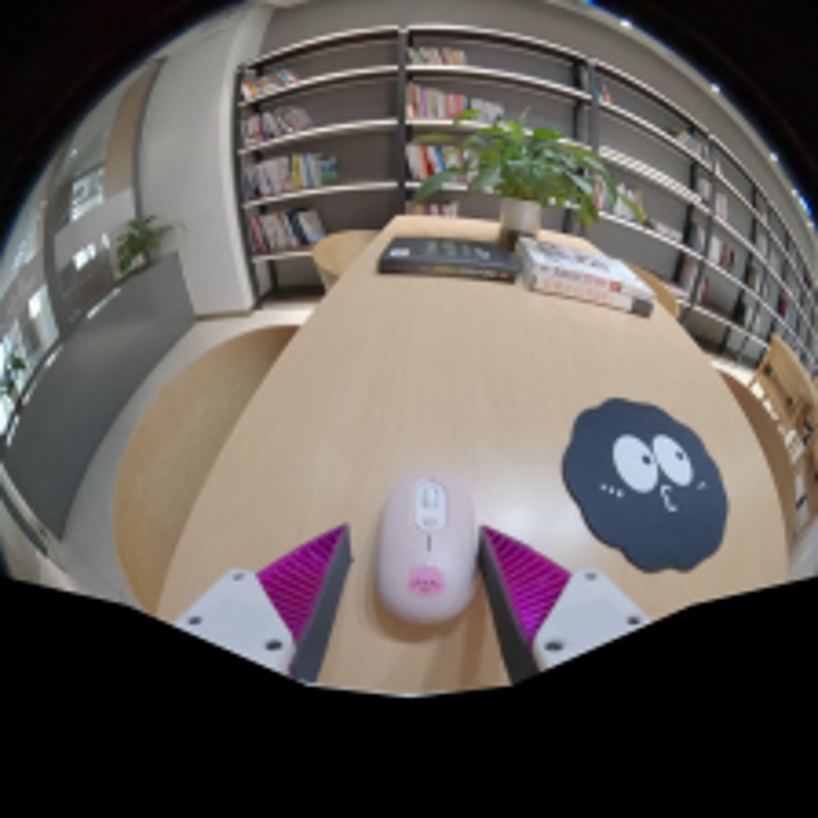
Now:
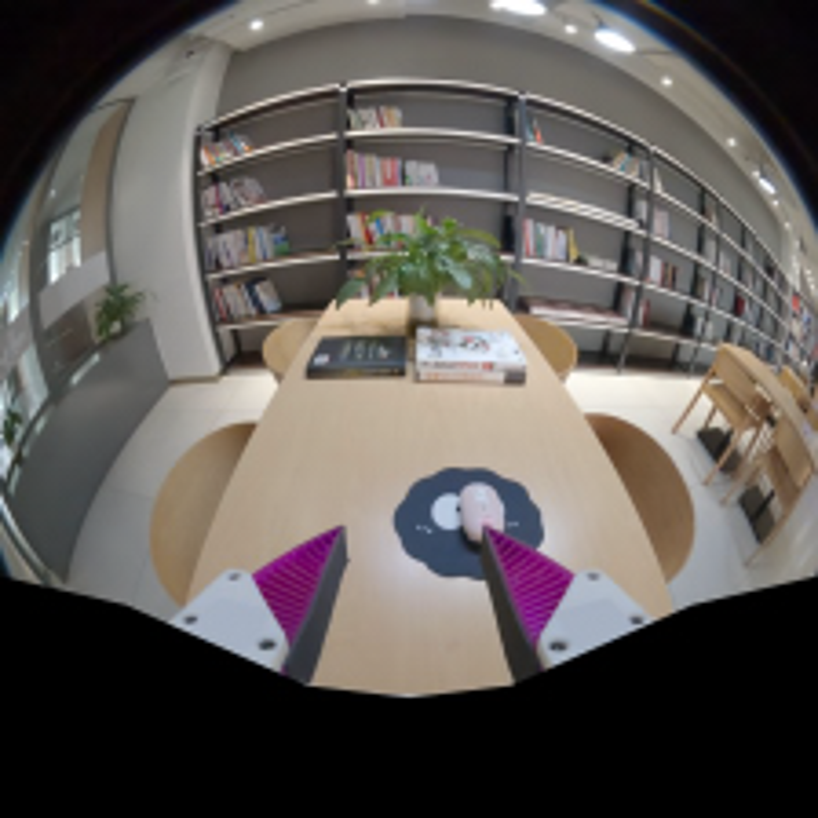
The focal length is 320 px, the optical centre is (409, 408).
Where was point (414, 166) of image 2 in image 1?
[480, 104]
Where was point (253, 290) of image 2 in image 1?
[296, 219]
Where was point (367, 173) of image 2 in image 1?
[429, 105]
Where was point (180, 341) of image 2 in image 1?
[211, 273]
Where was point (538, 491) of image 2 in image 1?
[709, 442]
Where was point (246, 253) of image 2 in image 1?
[289, 180]
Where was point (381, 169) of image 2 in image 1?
[445, 103]
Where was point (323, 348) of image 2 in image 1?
[398, 243]
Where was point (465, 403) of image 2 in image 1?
[599, 323]
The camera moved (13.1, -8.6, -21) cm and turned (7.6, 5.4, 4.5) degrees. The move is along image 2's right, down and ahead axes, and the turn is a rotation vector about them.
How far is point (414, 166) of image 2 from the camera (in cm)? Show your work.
Same point in image 1: (480, 104)
Lens distortion: too large to triangulate
Depth by eye ≈ 164.0 cm
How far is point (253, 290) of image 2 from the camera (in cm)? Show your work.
Same point in image 1: (296, 219)
Lens distortion: too large to triangulate
Depth by eye ≈ 207.8 cm
